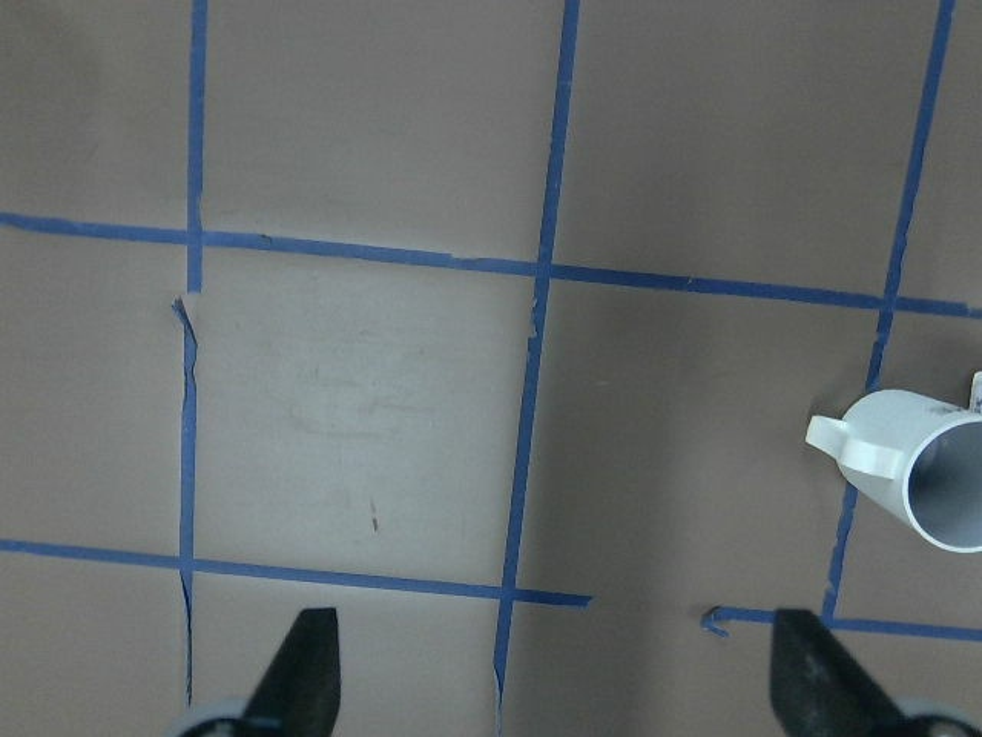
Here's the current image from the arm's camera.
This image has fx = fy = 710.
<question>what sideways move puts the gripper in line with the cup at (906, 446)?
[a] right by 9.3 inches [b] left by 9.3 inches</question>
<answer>[a]</answer>
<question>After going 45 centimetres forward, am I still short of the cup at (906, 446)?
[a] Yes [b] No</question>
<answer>[b]</answer>
